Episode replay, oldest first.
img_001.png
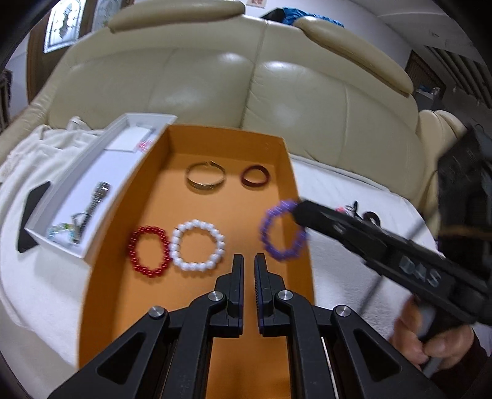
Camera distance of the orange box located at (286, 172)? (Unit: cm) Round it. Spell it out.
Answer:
twenty-seven centimetres
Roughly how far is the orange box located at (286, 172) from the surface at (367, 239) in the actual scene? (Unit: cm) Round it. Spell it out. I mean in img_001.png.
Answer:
twenty centimetres
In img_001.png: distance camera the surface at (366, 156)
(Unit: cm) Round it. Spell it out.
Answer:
forty-one centimetres
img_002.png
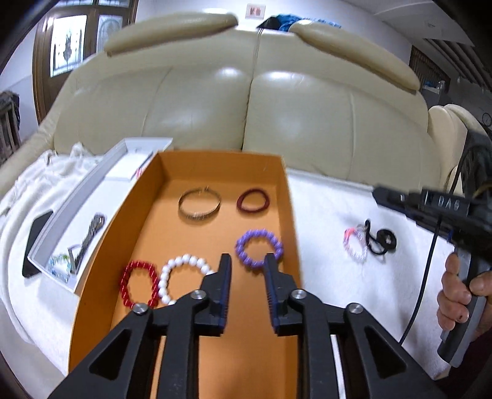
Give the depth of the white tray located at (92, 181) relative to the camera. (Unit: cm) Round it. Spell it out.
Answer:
twenty-seven centimetres
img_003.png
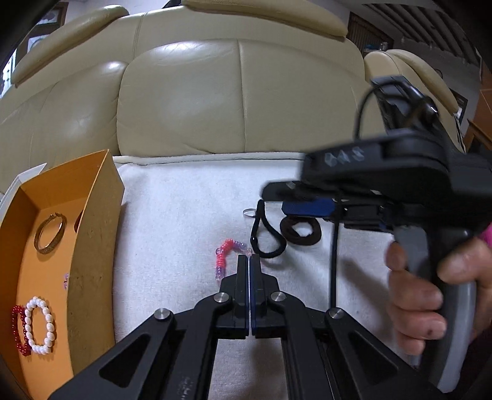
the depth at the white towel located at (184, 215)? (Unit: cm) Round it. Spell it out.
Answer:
twenty centimetres
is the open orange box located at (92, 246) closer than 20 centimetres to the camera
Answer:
yes
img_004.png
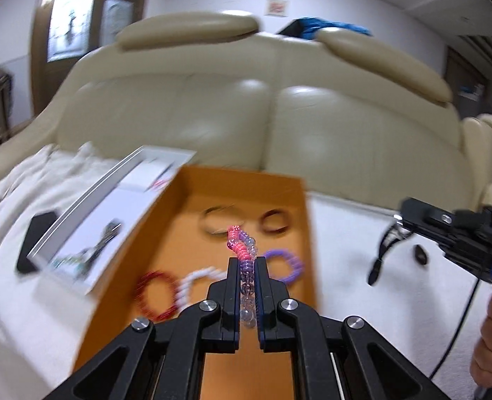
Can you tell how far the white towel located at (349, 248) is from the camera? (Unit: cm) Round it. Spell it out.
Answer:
thirty-one centimetres
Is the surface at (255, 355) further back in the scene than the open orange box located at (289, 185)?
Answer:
no
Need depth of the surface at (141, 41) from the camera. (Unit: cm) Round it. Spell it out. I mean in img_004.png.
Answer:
fifty-two centimetres
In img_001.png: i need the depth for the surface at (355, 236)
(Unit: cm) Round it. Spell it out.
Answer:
nine centimetres
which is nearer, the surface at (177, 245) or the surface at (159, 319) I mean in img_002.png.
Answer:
the surface at (159, 319)
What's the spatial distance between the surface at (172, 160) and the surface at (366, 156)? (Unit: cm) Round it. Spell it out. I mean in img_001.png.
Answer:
forty-seven centimetres
